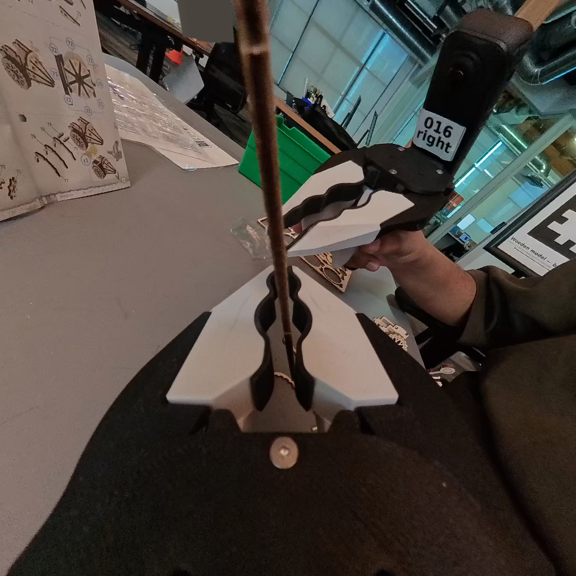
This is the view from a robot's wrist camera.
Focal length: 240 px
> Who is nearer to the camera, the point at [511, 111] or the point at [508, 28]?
The point at [508, 28].
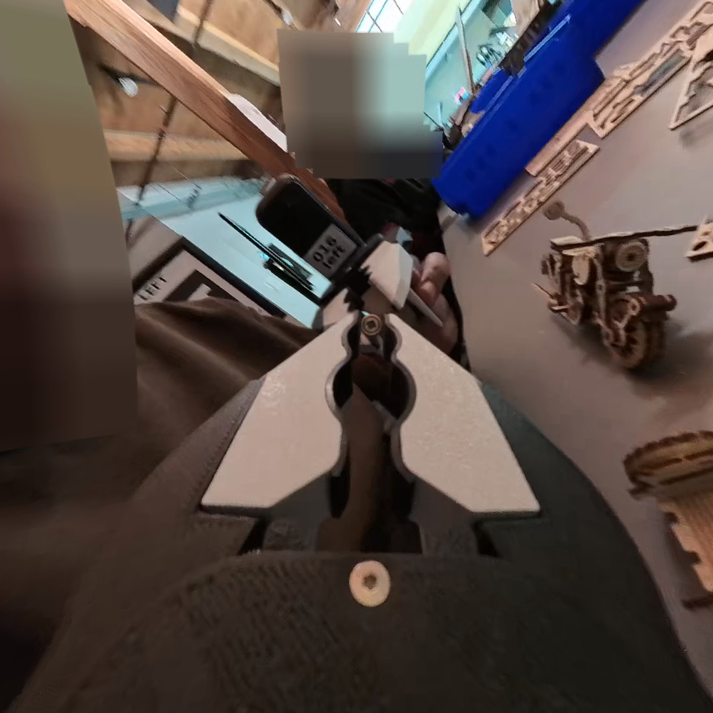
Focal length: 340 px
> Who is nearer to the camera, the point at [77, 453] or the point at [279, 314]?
The point at [77, 453].
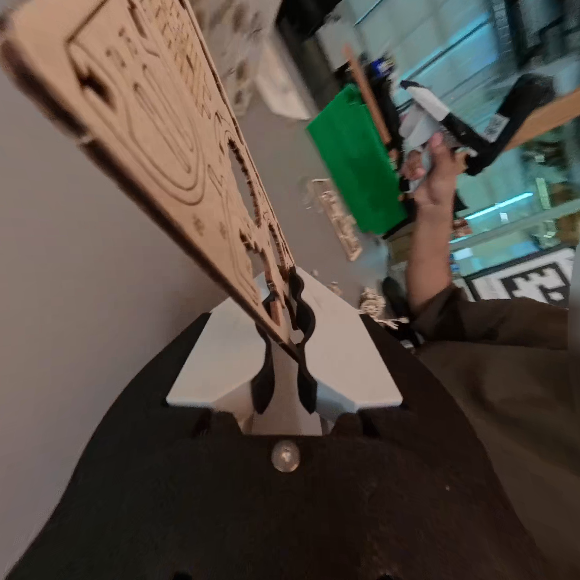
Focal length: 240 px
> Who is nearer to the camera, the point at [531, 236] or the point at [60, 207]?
The point at [60, 207].
